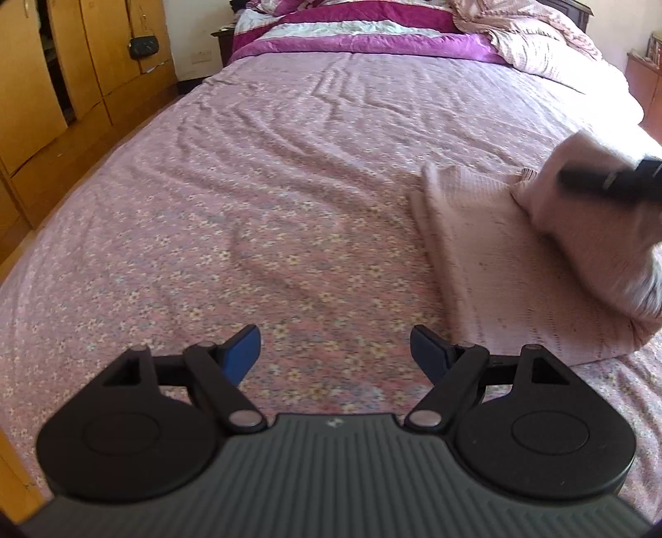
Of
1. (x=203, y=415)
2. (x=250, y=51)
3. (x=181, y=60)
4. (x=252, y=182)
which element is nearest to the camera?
(x=203, y=415)

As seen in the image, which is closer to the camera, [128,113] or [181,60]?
[128,113]

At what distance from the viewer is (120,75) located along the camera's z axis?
4.521 feet

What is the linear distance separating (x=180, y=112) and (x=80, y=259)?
47.4cm

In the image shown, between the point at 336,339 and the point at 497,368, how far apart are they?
0.131 metres

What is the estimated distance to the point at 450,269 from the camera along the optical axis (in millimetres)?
223

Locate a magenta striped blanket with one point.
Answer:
(364,29)

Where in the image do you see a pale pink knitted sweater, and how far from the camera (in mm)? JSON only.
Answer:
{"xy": [509, 257], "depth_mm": 232}

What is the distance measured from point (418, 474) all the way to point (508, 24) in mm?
1357

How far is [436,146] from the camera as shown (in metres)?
0.399

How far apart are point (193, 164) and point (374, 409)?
0.383m

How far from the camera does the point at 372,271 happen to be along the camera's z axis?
0.245 metres

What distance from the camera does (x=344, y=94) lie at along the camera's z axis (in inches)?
22.79

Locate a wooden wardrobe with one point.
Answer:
(62,74)

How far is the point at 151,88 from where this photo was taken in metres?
1.718

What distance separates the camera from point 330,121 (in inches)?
18.44

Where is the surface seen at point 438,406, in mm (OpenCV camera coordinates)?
(24, 36, 64)

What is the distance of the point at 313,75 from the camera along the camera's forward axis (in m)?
0.708

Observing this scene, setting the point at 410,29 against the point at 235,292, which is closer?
the point at 235,292

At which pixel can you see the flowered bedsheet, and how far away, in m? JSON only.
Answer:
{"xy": [265, 215], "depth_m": 0.298}

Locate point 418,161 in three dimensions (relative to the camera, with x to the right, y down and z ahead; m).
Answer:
(0.105, -0.120, 0.370)
